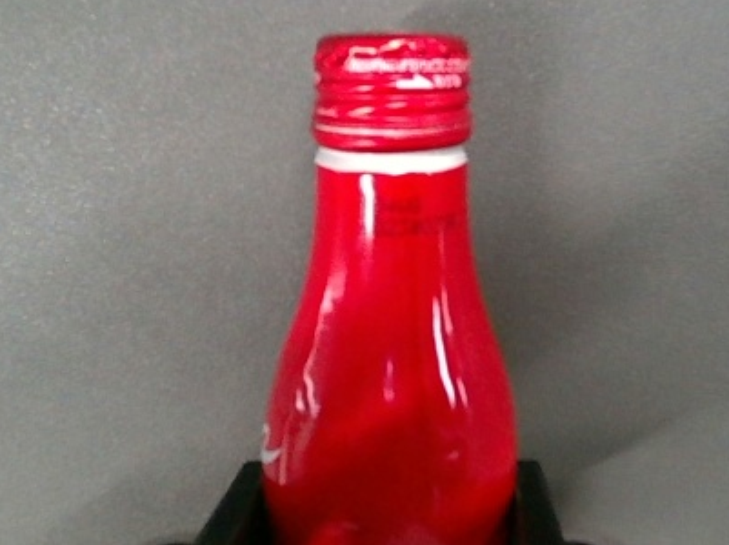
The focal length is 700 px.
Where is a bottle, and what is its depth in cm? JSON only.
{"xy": [388, 455], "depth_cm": 11.5}
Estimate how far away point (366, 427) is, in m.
0.114
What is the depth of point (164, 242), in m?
0.155
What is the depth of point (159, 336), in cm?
16.2
